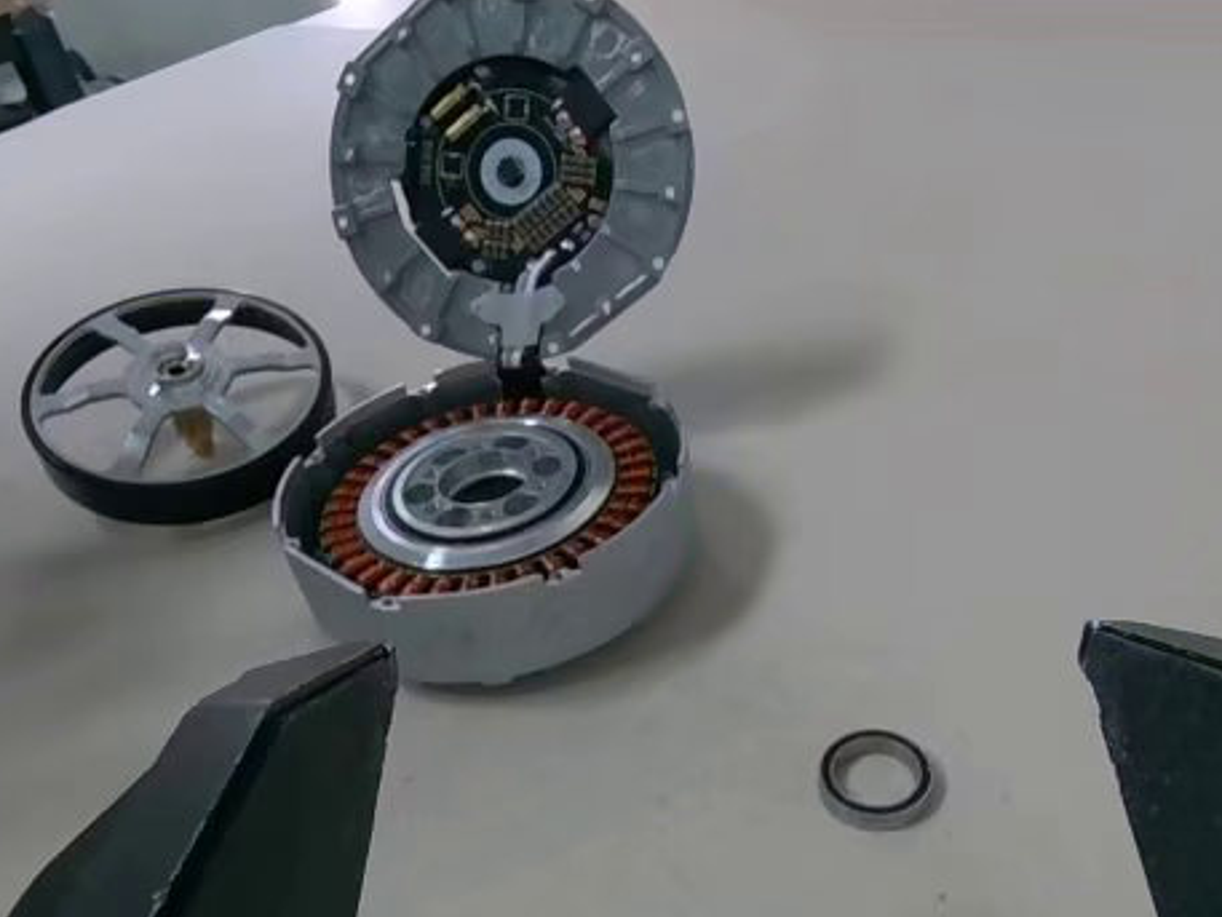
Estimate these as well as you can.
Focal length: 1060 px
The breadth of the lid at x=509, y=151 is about 8.8 centimeters.
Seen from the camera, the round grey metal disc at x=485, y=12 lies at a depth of 24.0 centimeters.
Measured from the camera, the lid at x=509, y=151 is 25.2 centimeters away.
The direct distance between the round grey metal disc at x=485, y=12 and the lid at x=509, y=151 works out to 3.0 centimeters.
